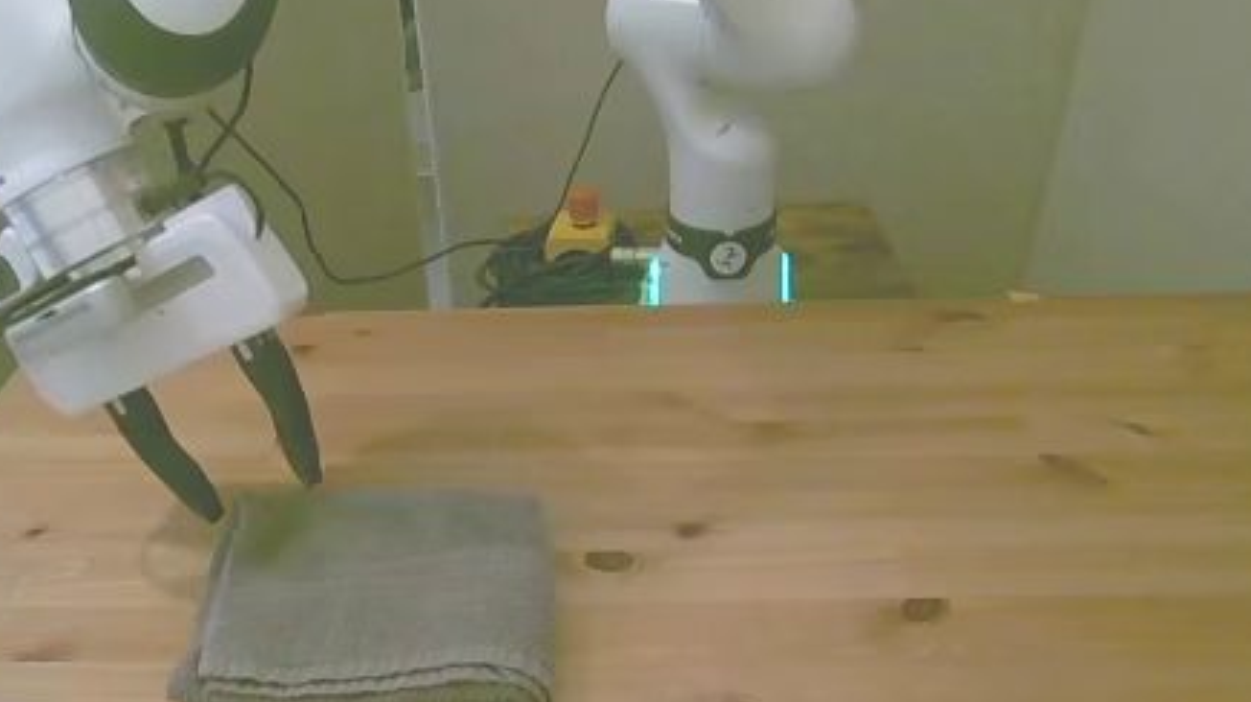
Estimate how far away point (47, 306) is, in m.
0.673
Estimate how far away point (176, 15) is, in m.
0.559
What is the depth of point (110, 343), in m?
0.679
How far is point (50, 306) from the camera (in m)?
0.674
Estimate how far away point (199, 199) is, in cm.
63.5
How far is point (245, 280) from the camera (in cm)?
63.1
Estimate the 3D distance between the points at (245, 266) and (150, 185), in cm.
8.4
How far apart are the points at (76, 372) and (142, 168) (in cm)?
13.6
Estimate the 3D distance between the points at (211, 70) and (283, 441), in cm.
21.8
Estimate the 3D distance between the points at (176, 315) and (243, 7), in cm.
18.0
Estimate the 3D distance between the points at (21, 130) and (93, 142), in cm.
3.6
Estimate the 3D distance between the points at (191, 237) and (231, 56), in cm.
10.5
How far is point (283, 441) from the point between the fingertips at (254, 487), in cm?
5.5
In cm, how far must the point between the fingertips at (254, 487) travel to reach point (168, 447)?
6.0
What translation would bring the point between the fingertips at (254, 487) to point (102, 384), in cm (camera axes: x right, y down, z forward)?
-8.7, -6.5, -2.3
